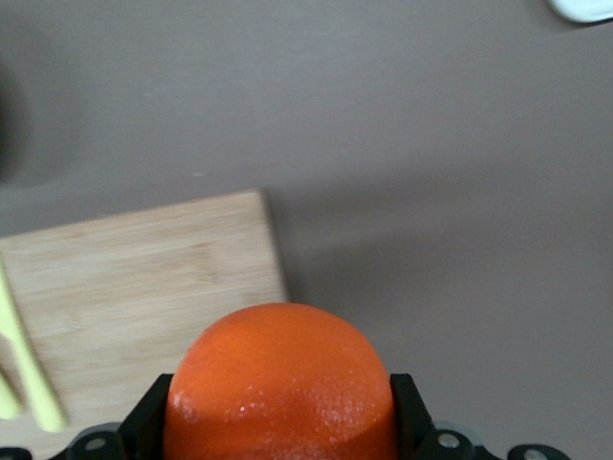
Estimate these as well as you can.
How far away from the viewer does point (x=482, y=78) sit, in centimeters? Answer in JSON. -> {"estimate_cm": 33.9}
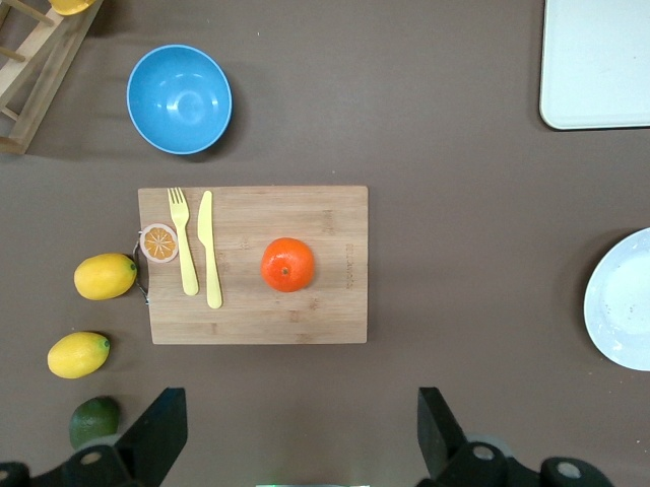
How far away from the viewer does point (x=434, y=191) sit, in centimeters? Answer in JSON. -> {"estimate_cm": 57.2}
